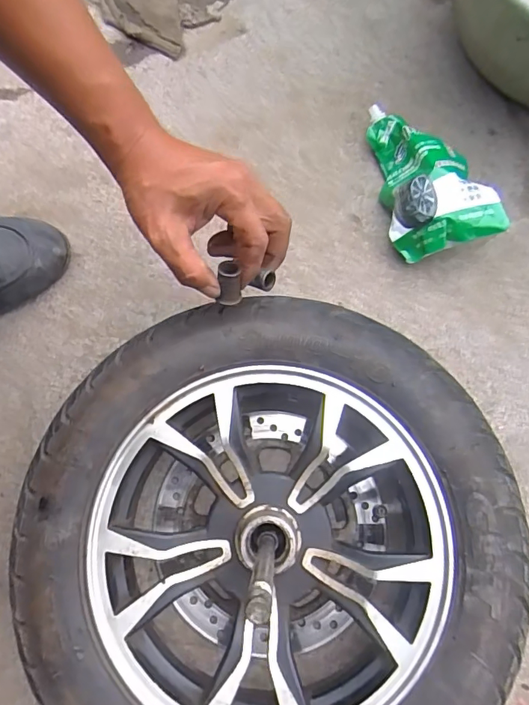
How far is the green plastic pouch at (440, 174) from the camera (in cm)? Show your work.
Edges: (372, 105), (425, 257)
True size ≈ 17.5 cm
Size in pixels = √((425 - 372)² + (257 - 105)²) = 161 px
Focal length ≈ 470 px
Distance = focal length × true size / size in pixels = 470 × 17.5 / 161 = 51.1 cm
